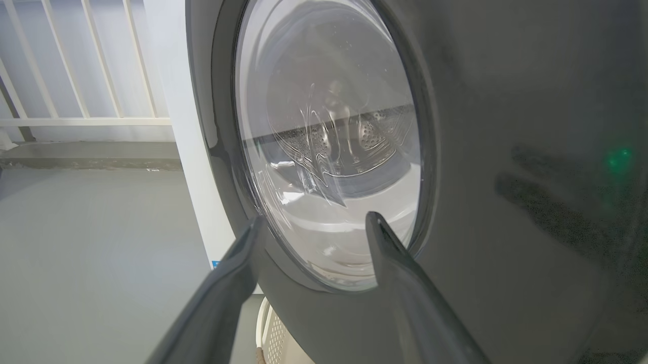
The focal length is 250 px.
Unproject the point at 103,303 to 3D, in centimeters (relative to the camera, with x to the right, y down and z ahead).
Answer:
(-53.2, 30.3, 57.5)

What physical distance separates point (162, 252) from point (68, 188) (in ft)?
2.319

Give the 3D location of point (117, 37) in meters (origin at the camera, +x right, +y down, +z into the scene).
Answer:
(-0.869, -0.592, 0.999)

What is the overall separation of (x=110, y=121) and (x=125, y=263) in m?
0.834

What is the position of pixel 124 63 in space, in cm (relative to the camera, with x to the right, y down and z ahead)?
(-87.7, -50.1, 105.3)

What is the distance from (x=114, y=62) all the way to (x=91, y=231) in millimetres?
746

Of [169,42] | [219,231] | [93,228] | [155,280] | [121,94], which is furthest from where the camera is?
[121,94]

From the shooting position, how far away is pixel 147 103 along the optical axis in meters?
1.147

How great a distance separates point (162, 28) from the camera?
342 millimetres

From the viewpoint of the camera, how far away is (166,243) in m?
0.761

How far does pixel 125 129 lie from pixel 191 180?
1167mm

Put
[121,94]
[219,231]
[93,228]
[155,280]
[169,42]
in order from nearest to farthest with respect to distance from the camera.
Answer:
[169,42] → [219,231] → [155,280] → [93,228] → [121,94]

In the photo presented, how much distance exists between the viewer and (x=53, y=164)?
3.710ft

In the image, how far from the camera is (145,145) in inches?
50.30

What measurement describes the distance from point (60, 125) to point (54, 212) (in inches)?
20.98

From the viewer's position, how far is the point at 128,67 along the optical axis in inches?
41.75

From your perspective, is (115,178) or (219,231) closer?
(219,231)

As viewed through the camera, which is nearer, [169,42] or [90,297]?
[169,42]

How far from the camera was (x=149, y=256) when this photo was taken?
0.714 metres

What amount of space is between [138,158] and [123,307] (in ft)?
2.659

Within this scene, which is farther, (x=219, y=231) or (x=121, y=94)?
(x=121, y=94)

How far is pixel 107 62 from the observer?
1041 millimetres

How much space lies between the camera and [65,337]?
19.44 inches
